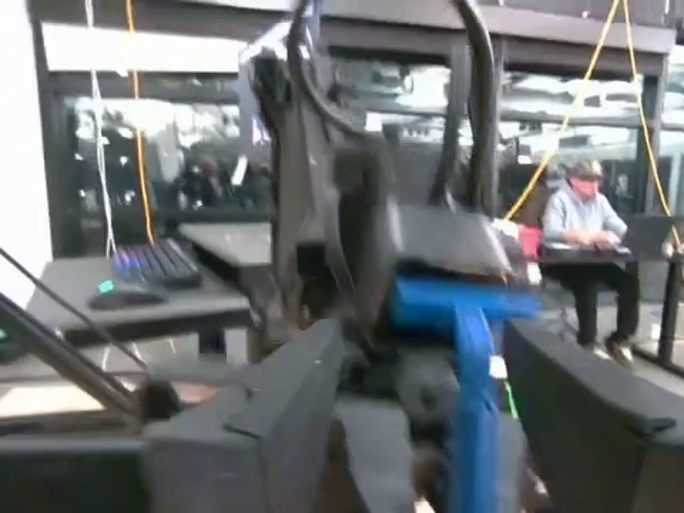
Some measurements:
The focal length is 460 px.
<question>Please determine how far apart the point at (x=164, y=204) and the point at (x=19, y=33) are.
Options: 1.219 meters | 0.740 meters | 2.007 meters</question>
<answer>1.219 meters</answer>
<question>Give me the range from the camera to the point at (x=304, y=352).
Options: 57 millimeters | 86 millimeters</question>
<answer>86 millimeters</answer>
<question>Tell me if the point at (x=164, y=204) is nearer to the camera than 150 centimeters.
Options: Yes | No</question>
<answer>No</answer>
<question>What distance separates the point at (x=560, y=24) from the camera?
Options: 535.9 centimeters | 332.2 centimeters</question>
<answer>332.2 centimeters</answer>
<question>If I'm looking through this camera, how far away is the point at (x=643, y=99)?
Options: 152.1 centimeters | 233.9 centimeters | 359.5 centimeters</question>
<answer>359.5 centimeters</answer>
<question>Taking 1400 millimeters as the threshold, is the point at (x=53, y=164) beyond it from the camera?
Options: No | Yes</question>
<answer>Yes</answer>
